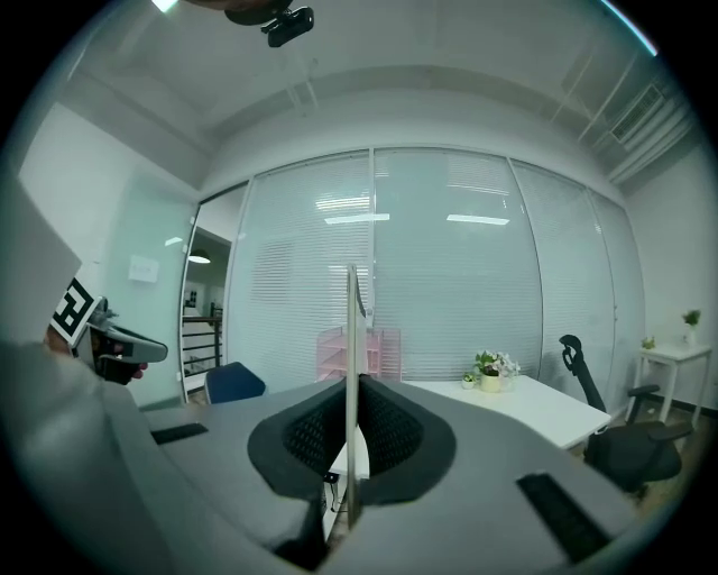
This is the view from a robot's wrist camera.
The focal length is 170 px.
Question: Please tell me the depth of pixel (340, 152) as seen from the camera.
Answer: Estimated at 115.8 cm.

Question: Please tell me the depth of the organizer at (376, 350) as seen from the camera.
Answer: Estimated at 55.2 cm.

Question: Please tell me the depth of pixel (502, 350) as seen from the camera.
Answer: Estimated at 74.6 cm.

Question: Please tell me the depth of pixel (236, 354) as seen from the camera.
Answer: Estimated at 104.1 cm.

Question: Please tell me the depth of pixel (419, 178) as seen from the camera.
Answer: Estimated at 102.6 cm.

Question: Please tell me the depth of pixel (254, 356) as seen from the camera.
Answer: Estimated at 101.2 cm.

